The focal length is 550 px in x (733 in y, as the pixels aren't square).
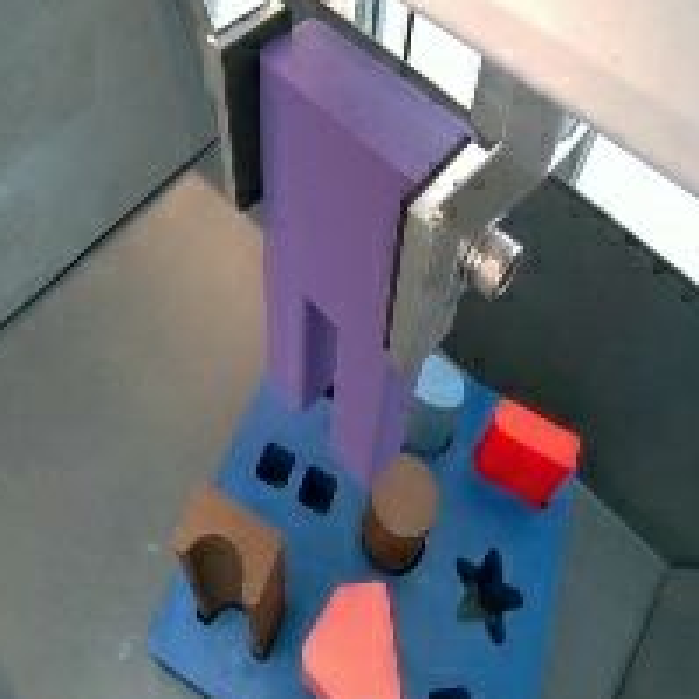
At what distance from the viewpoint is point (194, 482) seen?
1.395 ft

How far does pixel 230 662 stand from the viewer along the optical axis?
329 millimetres

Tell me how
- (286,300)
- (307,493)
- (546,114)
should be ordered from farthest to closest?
(307,493)
(286,300)
(546,114)

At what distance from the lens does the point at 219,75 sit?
0.434 feet

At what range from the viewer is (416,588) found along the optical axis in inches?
14.10

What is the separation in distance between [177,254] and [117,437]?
0.15 meters

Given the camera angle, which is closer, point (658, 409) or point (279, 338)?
point (279, 338)

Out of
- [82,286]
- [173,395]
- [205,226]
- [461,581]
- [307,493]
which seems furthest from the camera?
[205,226]

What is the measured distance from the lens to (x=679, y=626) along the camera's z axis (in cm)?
39.6

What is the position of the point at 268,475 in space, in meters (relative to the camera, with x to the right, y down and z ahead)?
(-0.062, 0.072, 0.414)

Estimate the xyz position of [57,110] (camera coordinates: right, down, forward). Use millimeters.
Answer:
(-269, -166, 486)

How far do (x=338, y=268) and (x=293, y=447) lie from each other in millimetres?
258

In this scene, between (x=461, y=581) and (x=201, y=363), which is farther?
(x=201, y=363)

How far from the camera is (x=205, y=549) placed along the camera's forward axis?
271 mm

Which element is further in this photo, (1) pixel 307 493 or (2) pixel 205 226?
(2) pixel 205 226

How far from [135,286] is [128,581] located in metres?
0.21

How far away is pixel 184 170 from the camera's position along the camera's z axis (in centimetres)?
56.0

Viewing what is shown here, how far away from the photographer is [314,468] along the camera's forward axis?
0.39 meters

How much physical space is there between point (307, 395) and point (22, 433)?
1.122 ft

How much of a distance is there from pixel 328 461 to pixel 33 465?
0.24m

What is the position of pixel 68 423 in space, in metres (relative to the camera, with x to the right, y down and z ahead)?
(-0.232, 0.046, 0.435)

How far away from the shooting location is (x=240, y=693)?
0.32 m

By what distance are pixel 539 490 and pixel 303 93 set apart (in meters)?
0.31
